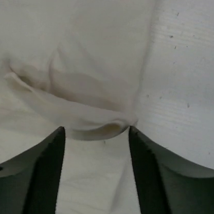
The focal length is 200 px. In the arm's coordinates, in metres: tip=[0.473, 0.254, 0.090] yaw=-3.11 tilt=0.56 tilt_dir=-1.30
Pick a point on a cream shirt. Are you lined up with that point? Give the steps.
Cream shirt: pixel (33, 36)
Going straight down, the gripper lands at: (108, 95)
Gap right in the image ≈ -0.076 m
Gap up in the image ≈ 0.060 m
Image right, in the arm's axes = (cos(yaw), sin(yaw)) = (cos(-3.11), sin(-3.11)) = (-1.000, -0.032)
Image up, in the arm's axes = (-sin(yaw), cos(yaw)) = (0.032, -1.000)
Move = gap right * image right + gap up * image up = -0.076 * (-1.000, -0.032) + 0.060 * (0.032, -1.000) = (0.078, -0.058) m
New position = tip + move = (0.473, 0.254) + (0.078, -0.058) = (0.551, 0.196) m
Length of the move = sqrt(0.078^2 + (-0.058)^2) = 0.097 m
Lined up (within 0.02 m)? 0.097 >= 0.02, so no
